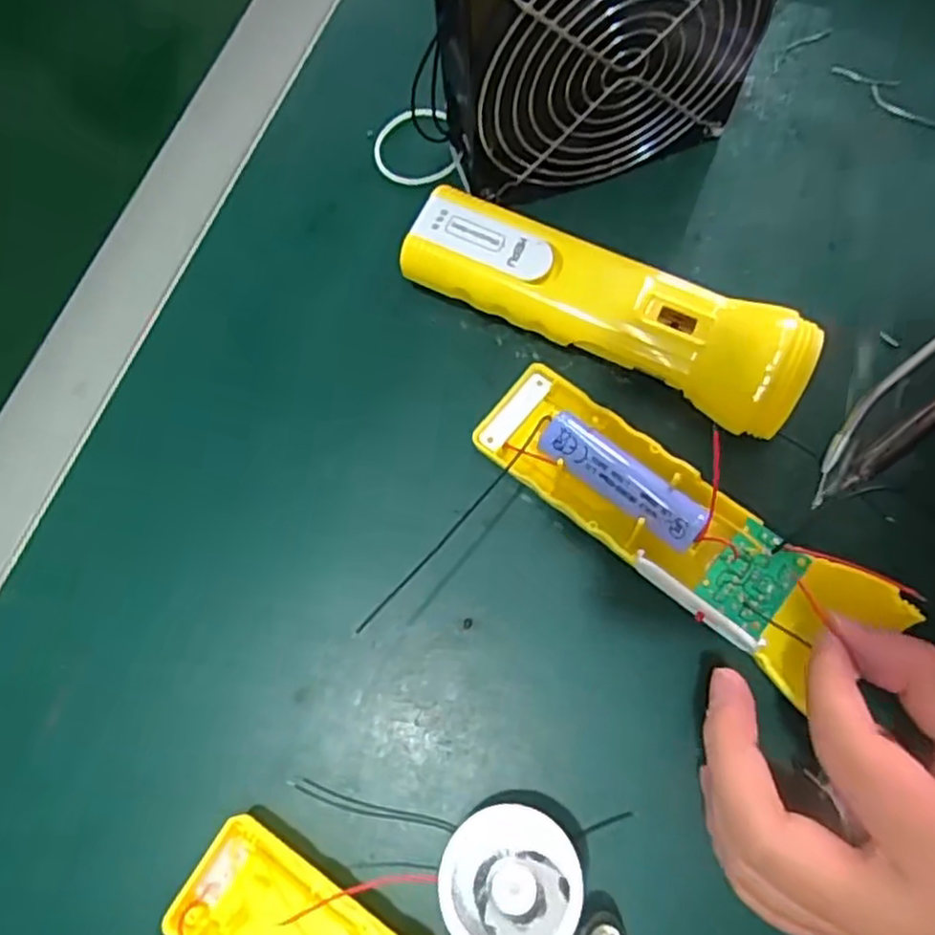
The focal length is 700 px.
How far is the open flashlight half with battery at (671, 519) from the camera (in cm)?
25.7
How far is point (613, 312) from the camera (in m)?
0.27
